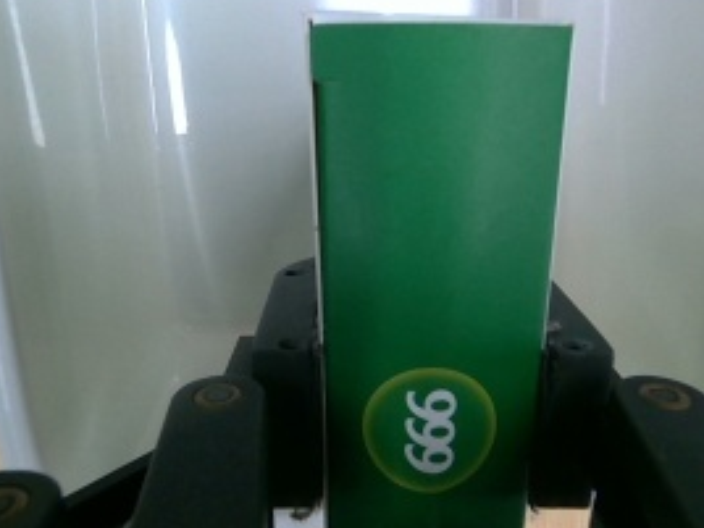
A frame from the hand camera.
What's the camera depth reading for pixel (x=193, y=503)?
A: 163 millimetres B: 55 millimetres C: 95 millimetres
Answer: B
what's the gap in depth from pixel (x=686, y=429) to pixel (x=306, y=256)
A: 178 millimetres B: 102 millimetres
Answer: A
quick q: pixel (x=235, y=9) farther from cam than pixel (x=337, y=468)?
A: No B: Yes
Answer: B
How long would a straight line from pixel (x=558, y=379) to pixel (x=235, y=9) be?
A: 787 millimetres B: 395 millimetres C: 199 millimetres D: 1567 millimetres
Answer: C
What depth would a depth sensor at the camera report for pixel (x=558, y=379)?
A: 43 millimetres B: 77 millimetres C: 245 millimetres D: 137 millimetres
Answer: B
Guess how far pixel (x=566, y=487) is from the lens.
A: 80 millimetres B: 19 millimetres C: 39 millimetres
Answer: A
